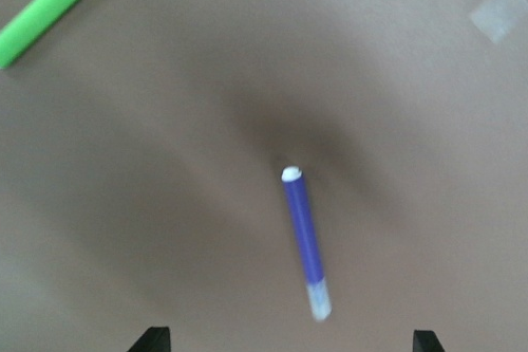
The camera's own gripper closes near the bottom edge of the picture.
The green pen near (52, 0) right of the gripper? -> no
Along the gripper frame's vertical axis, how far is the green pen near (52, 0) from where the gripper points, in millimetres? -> up 165 mm
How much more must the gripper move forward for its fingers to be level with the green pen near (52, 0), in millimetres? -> 96 mm
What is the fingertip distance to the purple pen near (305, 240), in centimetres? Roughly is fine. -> 14 cm
